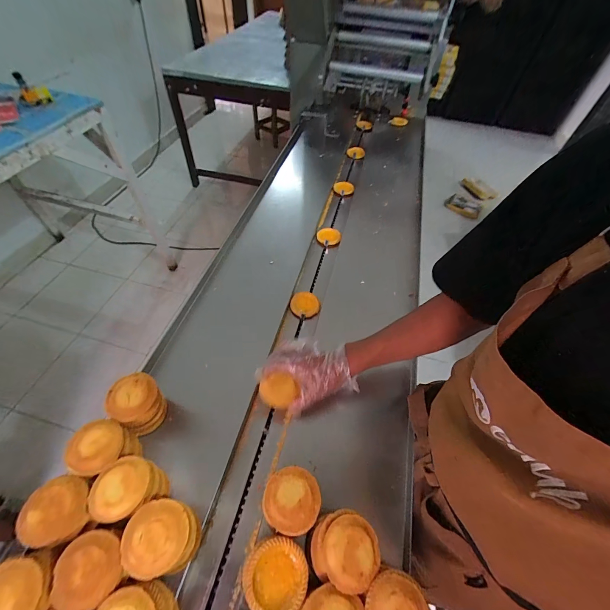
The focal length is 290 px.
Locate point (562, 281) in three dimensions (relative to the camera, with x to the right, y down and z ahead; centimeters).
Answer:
(19.3, -1.8, 21.4)

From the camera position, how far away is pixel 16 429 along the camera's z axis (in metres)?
1.207

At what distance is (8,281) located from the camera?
4.938 feet

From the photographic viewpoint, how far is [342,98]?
4.364 feet

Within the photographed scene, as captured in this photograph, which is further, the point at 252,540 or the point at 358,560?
the point at 252,540

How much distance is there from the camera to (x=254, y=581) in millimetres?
326

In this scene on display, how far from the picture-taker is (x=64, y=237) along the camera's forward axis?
174.4 centimetres

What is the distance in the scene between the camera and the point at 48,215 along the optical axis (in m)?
1.636

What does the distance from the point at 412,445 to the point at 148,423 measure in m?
0.423

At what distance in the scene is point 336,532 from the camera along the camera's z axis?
13.86 inches

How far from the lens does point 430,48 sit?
1173 millimetres

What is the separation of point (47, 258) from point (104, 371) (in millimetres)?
890

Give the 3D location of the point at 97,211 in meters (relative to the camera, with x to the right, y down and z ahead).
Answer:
(-1.018, -0.458, 1.404)

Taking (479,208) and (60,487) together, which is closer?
(60,487)

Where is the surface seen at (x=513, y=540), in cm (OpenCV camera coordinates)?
(17.5, 19.7, 23.9)

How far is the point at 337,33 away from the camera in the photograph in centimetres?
113.6

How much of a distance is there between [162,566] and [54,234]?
2.034m

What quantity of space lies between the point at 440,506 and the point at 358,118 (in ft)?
4.867

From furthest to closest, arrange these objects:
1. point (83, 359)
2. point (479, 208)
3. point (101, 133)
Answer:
point (479, 208) > point (83, 359) > point (101, 133)

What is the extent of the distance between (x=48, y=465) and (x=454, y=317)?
1.706 metres

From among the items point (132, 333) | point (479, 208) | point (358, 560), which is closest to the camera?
point (358, 560)

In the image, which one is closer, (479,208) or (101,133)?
(101,133)

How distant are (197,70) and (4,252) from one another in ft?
4.511
